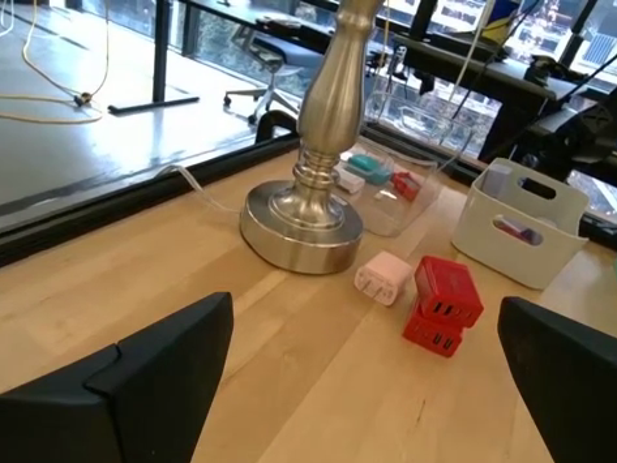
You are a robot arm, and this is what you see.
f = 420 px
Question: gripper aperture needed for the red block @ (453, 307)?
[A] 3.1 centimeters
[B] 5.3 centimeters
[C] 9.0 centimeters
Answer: [B]

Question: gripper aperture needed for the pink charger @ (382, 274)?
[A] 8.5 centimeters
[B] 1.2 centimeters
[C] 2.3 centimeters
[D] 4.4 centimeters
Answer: [D]

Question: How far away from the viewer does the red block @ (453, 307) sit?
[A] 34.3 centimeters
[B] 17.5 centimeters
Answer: [A]

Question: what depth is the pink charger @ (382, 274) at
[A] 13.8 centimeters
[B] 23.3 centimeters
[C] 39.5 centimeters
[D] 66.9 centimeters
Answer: [C]

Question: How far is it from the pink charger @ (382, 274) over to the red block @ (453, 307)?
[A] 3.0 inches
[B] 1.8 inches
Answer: [A]

